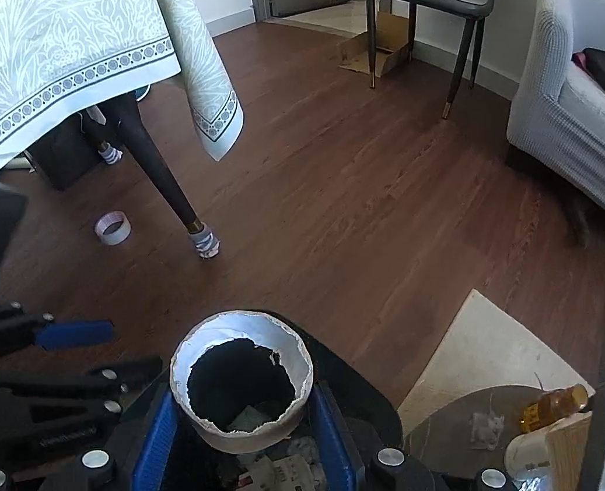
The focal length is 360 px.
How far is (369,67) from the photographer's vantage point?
1.19 m

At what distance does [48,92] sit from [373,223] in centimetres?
67.8

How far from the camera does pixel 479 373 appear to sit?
0.58 meters

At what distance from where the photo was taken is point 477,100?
1.24 meters

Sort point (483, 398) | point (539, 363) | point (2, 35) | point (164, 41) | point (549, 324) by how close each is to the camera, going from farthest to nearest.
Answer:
1. point (549, 324)
2. point (539, 363)
3. point (483, 398)
4. point (164, 41)
5. point (2, 35)

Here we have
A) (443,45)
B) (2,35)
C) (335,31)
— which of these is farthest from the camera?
(335,31)

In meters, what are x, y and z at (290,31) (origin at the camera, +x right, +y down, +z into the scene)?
(-0.017, -1.177, 1.712)

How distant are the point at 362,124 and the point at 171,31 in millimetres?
803

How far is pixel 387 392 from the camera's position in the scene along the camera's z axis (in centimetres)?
56.6

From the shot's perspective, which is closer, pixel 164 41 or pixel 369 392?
pixel 369 392

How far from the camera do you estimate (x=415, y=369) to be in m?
0.59

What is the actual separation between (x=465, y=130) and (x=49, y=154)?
1.30 metres

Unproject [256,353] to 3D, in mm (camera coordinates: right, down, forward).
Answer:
(-17, 40, 127)

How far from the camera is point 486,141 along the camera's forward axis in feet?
3.45

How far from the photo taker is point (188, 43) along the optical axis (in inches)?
14.29

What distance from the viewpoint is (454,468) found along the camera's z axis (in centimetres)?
36.9

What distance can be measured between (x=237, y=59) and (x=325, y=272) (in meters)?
1.21

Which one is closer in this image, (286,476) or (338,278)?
(286,476)

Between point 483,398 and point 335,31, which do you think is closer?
point 483,398

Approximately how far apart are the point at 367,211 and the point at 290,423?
75.4 cm

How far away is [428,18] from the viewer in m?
1.29

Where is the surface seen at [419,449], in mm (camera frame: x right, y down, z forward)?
(162, 252, 391)

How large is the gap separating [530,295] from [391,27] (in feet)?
4.16
